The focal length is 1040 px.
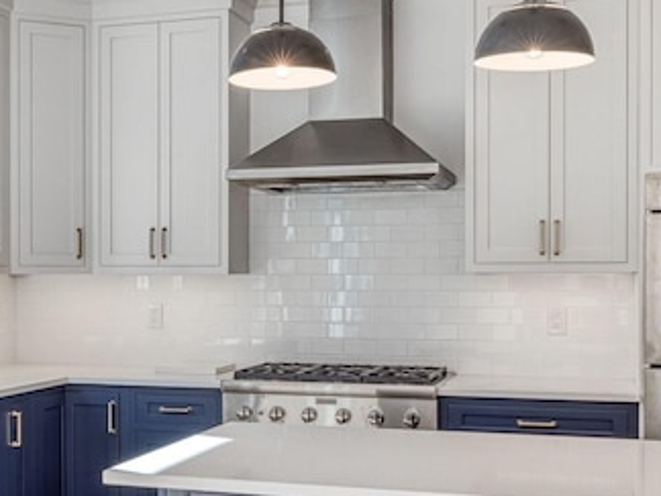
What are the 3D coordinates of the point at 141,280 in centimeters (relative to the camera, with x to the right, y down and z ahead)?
(-92, 16, 503)

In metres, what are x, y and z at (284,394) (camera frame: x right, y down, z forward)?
(-0.19, 0.60, 4.24)

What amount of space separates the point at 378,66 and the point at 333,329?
1.20 meters

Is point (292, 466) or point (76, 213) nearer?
point (292, 466)

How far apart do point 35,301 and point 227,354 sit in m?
1.04

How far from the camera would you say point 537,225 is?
14.2 ft

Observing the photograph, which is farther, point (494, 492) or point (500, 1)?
point (500, 1)

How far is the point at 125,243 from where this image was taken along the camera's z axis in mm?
4731

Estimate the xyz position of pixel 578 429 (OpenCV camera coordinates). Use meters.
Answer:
(0.94, 0.69, 4.05)

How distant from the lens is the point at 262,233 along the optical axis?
194 inches

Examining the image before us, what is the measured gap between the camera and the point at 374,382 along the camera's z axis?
4.17 m

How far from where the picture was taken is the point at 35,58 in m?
4.65

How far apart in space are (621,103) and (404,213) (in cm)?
103

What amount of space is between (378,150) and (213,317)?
123 centimetres

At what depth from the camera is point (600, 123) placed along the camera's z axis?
4.28 meters

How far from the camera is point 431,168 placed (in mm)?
4144

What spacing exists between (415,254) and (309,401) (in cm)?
92

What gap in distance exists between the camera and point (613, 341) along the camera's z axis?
4571 millimetres

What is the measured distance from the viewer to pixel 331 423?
13.6 ft

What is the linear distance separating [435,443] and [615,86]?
6.87ft

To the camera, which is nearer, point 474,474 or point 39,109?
point 474,474
